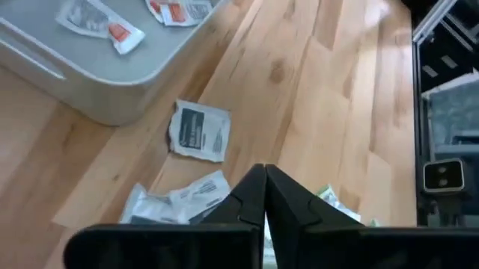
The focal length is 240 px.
Is the white packet at pixel (200, 124) too big across to fit between gripper fingers set to 10 cm? Format: JSON

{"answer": false}

Should the white packet at pixel (200, 124) go down or up in the frame in order to reach the thin packet at pixel (185, 13)? Format: JSON

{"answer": "up"}

